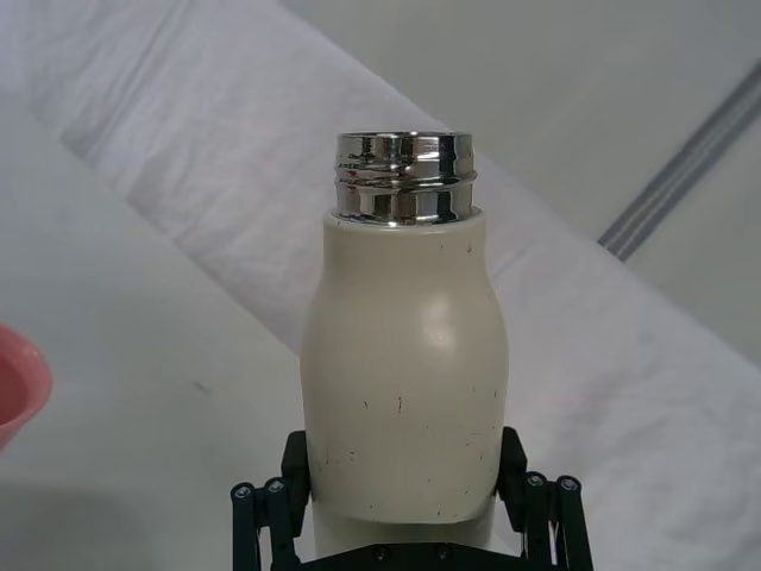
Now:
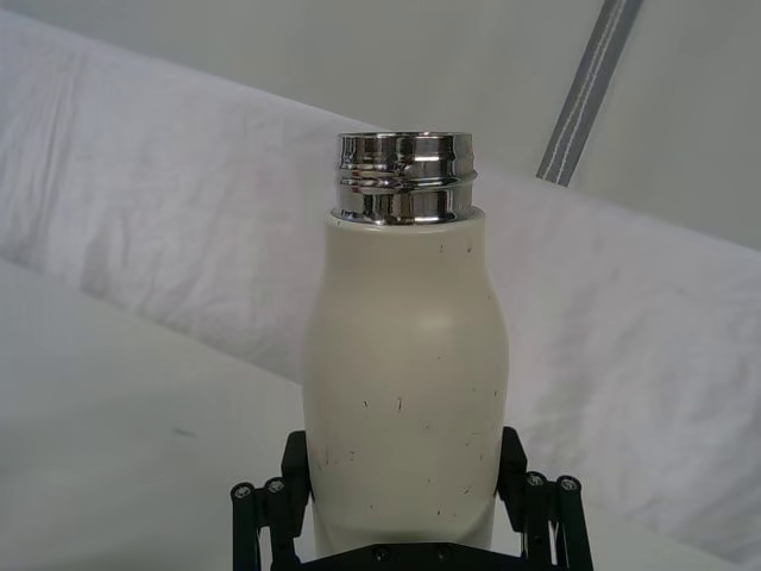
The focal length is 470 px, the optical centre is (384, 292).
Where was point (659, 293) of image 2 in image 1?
[683, 402]
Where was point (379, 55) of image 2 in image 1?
[486, 72]
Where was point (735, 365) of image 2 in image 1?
[730, 496]
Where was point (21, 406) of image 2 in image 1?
[57, 310]
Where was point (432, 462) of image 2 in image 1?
moved
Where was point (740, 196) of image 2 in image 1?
out of view
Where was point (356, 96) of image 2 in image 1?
[449, 104]
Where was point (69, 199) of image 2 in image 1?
[145, 109]
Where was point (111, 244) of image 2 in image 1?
[171, 167]
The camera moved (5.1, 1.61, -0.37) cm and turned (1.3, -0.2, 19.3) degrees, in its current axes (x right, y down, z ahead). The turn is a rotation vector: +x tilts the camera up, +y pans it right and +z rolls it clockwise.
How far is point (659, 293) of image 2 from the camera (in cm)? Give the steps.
In image 1: (683, 402)
Lens distortion: small
Corrected for the turn = (683, 402) rotated by (-1.3, 0.2, -19.3) degrees = (708, 307)
Shift in x = 708 − 659 = 49 px
Pixels from centre = 708 − 384 = 324 px
Depth = (focal length × move right − pixels from centre × move ahead) ÷ shift = (470 × 5.1 − 324 × (-0.37)) ÷ 49 = (2397 − (-119.88)) ÷ 49 = 2516.88 ÷ 49 = 51.4 cm
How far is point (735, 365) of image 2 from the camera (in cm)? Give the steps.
In image 1: (730, 496)
Lens distortion: small
Corrected for the turn = (730, 496) rotated by (-1.3, 0.2, -19.3) degrees = (785, 381)
Shift in x = 785 − 735 = 50 px
Pixels from centre = 785 − 384 = 401 px
Depth = (focal length × move right − pixels from centre × move ahead) ÷ shift = (470 × 5.1 − 401 × (-0.37)) ÷ 50 = (2397 − (-148.37)) ÷ 50 = 2545.37 ÷ 50 = 50.9 cm
